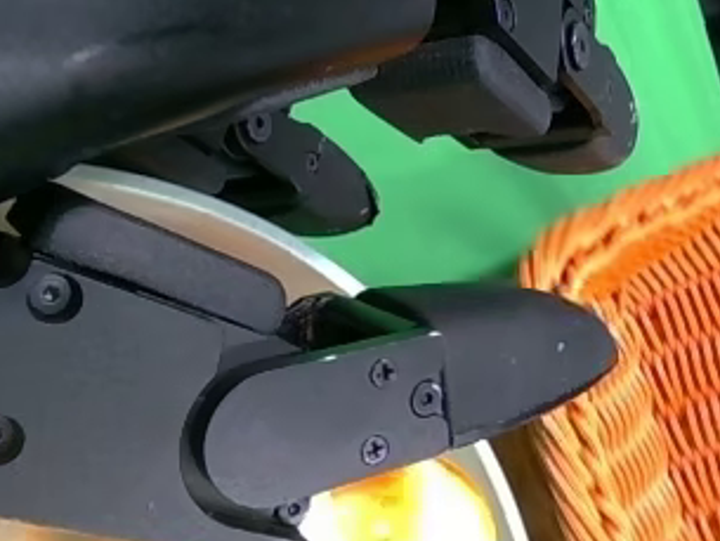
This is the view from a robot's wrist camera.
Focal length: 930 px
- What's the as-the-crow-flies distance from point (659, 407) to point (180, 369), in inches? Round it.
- Around 13 in
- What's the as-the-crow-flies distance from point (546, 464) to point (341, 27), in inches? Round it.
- Around 6 in
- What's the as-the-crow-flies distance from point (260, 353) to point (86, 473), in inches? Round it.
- Around 1 in
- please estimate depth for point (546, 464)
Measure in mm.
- Around 226 mm
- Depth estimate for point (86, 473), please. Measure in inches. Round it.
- Around 4 in
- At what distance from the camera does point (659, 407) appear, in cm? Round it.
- Around 39 cm
